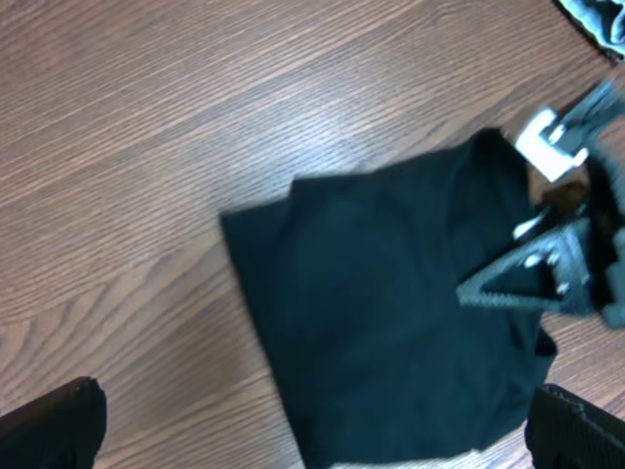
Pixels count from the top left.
Q1. Horizontal alignment with the black cloth seen at (409, 372) requires moving which way, left or right?
A1. Right.

